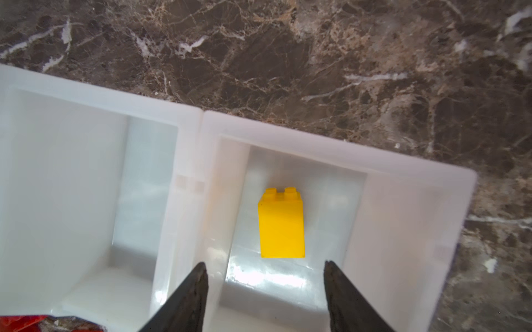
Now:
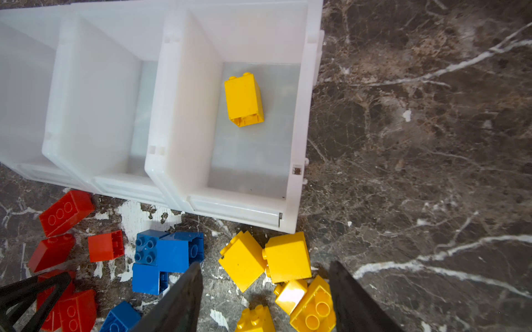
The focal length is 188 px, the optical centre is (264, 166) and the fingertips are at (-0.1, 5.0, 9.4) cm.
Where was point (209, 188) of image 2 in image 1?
[221, 308]
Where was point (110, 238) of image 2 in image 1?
out of view
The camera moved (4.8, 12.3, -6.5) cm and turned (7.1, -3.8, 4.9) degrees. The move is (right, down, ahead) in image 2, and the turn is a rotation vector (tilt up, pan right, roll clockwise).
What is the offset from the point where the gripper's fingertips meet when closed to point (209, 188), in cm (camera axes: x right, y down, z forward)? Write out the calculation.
Match in image 1: (221, 308)
Lens distortion: small
Corrected for the turn = (221, 308) rotated by (-7.1, 3.8, -4.9) degrees = (244, 350)
Disparity in y = 350 - 188 = 162 px
Pixels from centre = 350 - 166 = 184 px
Depth = (focal length * move down - pixels from centre * move ahead) / disparity = (188 * 12.3 - 184 * (-6.5)) / 162 = (2312.4 - (-1196)) / 162 = 3508.4 / 162 = 21.7 cm
Right of the camera = (x - centre x) * depth / focal length = (209 - 264) * 21.7 / 188 = -6.3 cm
Down from the camera = (y - centre y) * depth / focal length = (188 - 166) * 21.7 / 188 = 2.5 cm
Offset = (right, down, depth) - fingertips = (-6.3, 2.5, 21.7) - (-0.1, 5.0, 9.4) = (-6.2, -2.5, 12.3) cm
Is that point where the fingertips would close? no
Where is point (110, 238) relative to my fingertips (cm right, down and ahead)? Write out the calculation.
Match in image 1: out of view, so can't triangulate
Depth ~ 24.0 cm
Right of the camera ~ -19.9 cm
Down from the camera ~ 8.6 cm
Offset = (right, down, depth) - fingertips = (-19.9, 8.6, 24.0) - (-0.1, 5.0, 9.4) = (-19.8, 3.6, 14.6) cm
Is that point where the fingertips would close? no
